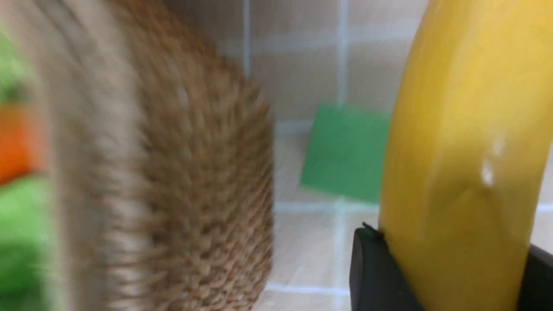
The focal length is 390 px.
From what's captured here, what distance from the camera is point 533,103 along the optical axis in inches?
2.95

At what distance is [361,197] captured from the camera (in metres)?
0.147

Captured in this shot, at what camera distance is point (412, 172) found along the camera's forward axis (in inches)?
3.20

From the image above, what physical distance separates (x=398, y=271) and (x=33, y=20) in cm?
9.2

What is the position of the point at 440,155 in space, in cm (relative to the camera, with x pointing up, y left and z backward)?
(0.1, -3.2, -7.8)

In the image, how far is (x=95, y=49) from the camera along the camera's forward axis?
0.074 metres

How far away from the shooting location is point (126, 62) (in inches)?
3.09

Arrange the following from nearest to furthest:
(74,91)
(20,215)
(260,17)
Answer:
(74,91), (20,215), (260,17)

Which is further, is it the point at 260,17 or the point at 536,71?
the point at 260,17

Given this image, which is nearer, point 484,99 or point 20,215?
point 484,99

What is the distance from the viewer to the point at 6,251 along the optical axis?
6.44 inches

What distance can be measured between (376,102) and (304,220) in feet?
0.211

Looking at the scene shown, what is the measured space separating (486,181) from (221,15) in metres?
0.153

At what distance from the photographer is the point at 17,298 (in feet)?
0.564

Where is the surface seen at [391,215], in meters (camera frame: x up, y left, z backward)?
(-0.012, -0.025, -0.088)

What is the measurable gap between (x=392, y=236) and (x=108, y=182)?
6.2cm

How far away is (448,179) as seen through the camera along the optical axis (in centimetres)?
7.8

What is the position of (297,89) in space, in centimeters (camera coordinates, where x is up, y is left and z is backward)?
(3.4, -0.9, -18.5)

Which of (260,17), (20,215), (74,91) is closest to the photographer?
(74,91)

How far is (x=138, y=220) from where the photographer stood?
85 mm

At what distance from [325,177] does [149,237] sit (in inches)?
2.97

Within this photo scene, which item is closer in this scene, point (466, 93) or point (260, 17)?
point (466, 93)
